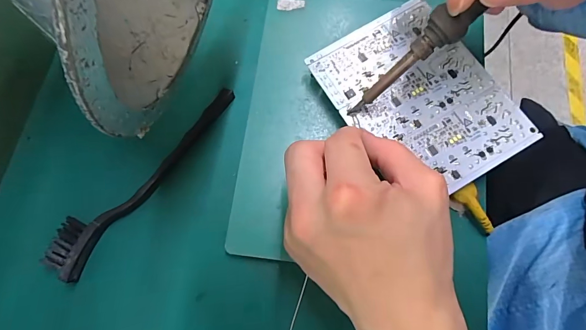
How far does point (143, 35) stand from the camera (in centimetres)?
20.7

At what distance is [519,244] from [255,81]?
1.062 ft

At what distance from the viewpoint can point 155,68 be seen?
8.11 inches

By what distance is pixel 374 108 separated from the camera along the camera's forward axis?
9.04 inches

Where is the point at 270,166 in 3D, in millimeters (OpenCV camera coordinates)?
(-16, 1, 233)

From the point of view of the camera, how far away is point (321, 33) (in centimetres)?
26.8

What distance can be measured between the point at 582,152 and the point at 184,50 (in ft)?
1.419

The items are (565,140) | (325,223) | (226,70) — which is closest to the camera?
(325,223)

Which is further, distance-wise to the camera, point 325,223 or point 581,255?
point 581,255

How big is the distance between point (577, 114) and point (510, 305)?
0.983 meters

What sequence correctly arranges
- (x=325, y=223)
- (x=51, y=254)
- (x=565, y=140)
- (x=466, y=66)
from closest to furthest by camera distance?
(x=325, y=223), (x=51, y=254), (x=466, y=66), (x=565, y=140)

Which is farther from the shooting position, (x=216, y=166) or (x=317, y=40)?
(x=317, y=40)

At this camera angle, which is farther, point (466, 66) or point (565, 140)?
point (565, 140)

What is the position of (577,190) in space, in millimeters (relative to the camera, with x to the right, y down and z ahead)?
(301, 27, 344)

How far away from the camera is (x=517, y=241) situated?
13.73 inches

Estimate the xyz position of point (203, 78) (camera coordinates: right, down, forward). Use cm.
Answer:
(-7.0, -6.7, 25.5)

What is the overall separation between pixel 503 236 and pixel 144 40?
39.1 cm

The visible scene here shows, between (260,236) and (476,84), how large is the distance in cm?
18.4

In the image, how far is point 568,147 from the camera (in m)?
0.373

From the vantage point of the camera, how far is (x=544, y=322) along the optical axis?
0.321 m

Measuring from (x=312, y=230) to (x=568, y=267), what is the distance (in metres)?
0.320

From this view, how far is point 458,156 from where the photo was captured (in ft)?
0.715

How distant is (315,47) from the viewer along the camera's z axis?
0.873 ft
